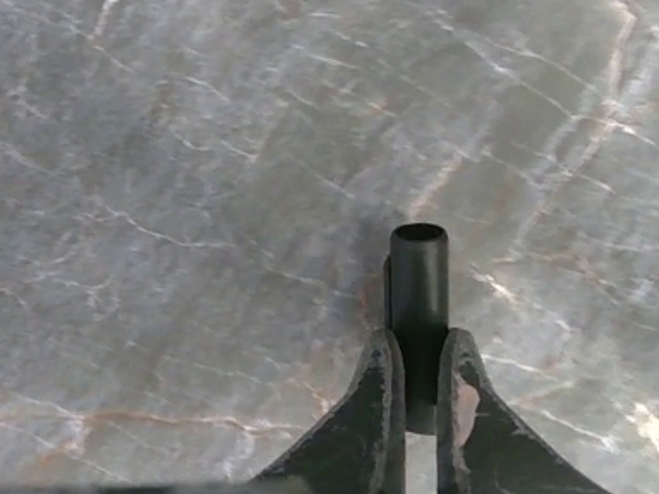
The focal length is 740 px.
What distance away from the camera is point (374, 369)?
0.120 meters

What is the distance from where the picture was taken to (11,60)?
0.457 ft

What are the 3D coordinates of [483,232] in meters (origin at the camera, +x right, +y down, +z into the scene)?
(0.032, -0.003, 0.149)

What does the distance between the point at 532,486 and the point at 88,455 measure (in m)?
0.122

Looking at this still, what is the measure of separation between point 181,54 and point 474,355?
7.5cm

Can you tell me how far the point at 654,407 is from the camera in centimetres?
16.4

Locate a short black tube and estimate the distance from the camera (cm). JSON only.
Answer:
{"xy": [419, 282], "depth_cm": 13.1}

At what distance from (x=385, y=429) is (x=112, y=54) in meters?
0.085

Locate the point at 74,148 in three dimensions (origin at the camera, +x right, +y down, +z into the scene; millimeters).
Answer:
(-46, -18, 145)

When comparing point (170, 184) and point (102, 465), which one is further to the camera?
point (102, 465)

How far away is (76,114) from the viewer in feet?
0.468

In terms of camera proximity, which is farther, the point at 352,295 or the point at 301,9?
the point at 352,295

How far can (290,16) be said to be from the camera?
0.442 feet

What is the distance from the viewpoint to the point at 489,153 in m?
0.143

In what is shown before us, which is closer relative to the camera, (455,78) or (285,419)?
(455,78)

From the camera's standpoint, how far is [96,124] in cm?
14.3

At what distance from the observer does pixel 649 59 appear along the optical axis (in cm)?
13.5

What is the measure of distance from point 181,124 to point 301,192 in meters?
0.025
